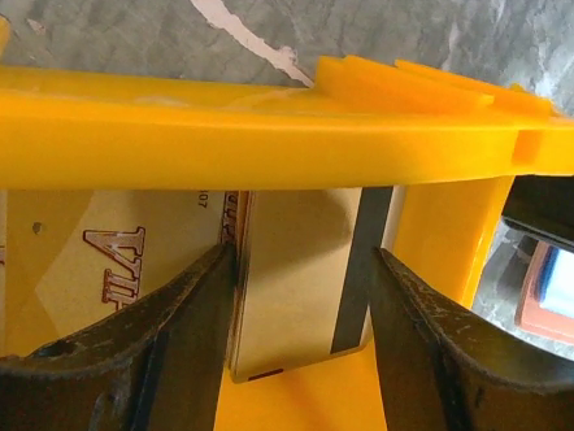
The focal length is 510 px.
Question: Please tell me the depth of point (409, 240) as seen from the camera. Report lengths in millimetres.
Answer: The depth is 165mm.

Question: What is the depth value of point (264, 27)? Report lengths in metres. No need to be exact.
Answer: About 0.14m from the camera.

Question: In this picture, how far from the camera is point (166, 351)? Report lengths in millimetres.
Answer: Close to 88mm.

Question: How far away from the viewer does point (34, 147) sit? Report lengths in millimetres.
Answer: It's 62mm away.

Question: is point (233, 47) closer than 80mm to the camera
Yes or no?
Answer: no

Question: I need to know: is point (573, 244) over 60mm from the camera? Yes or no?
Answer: yes

